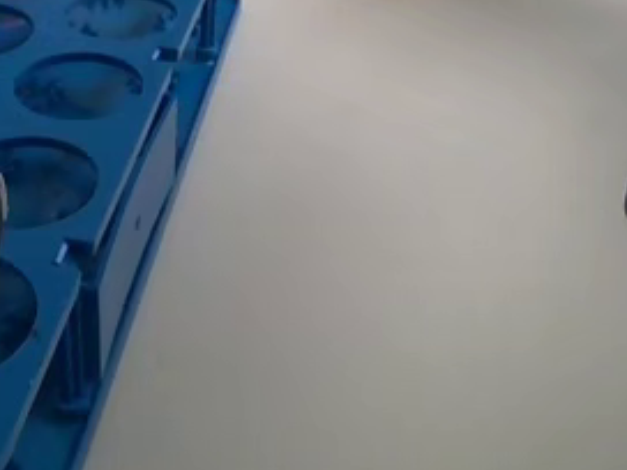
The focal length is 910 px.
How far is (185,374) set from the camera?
0.651 ft

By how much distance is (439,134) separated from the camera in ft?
0.909

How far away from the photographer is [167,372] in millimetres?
198

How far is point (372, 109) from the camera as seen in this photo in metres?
0.285

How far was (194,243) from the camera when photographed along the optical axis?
0.756ft

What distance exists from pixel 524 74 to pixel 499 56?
13 mm

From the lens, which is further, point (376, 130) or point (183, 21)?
point (376, 130)

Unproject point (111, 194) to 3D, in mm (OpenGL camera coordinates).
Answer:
(-38, 8, -170)

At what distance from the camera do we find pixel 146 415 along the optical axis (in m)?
0.189

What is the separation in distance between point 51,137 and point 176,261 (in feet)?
0.176

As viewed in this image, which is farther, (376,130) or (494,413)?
(376,130)

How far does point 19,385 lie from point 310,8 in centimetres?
23.0

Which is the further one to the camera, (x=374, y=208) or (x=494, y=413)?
(x=374, y=208)

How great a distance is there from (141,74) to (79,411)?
2.96 inches

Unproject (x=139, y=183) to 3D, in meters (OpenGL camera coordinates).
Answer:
(-0.037, 0.011, -0.192)

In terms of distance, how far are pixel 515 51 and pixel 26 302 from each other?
0.220 meters

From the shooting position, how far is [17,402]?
0.133m

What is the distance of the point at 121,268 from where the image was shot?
18.8cm

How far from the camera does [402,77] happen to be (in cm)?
30.2

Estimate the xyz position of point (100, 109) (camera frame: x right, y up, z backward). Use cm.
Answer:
(-5.0, 3.0, -21.1)
